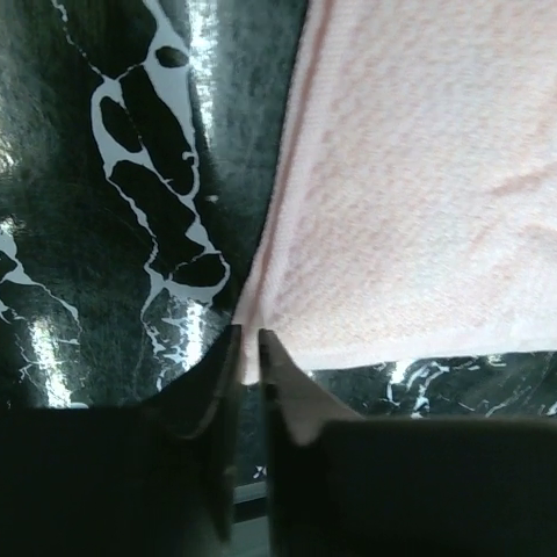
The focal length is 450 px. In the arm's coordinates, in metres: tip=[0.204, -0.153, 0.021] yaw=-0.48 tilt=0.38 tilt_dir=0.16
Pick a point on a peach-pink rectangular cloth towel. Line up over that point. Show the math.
Peach-pink rectangular cloth towel: at (446, 219)
Going straight down, the gripper lands at: (241, 321)
Error right in the image ~ 0.071 m
Error up in the image ~ 0.031 m
Image right, in the arm's axes = (cos(yaw), sin(yaw)) = (cos(-0.48), sin(-0.48)) = (0.887, -0.462)
Image up, in the arm's axes = (-sin(yaw), cos(yaw)) = (0.462, 0.887)
Move = error right * image right + error up * image up = 0.071 * (0.887, -0.462) + 0.031 * (0.462, 0.887) = (0.077, -0.005) m
Target = tip + move = (0.204, -0.153) + (0.077, -0.005) = (0.281, -0.158) m
Distance to move = sqrt(0.077**2 + (-0.005)**2) = 0.077 m
Already lined up (within 0.02 m)? 0.077 >= 0.02, so no
